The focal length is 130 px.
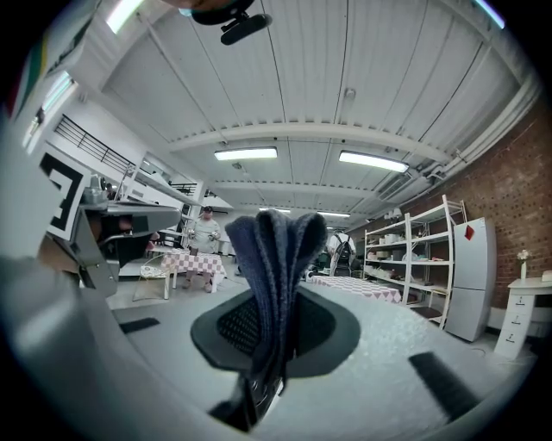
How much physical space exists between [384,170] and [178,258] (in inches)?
164.25

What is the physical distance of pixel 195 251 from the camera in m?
1.72

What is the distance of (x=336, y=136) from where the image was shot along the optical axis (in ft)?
5.31

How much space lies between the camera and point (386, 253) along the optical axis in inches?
108.46

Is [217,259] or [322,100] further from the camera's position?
[217,259]

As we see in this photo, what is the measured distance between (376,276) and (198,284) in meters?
4.50

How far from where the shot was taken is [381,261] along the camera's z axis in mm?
2781

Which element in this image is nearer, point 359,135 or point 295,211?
point 359,135

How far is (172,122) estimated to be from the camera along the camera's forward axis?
68.19 inches

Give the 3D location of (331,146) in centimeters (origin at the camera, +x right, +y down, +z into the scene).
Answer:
(97.6, -124.9, 206.6)

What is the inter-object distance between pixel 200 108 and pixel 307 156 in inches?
82.90

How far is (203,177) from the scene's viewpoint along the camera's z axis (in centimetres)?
363.9

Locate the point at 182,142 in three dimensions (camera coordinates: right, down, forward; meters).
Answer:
(-1.997, -1.560, 2.157)

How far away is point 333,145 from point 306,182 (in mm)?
1435

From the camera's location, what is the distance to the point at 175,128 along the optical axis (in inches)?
74.37

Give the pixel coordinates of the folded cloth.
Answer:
[272,267]

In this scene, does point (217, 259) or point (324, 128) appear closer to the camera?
point (324, 128)

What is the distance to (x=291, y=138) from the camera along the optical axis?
2.06 m
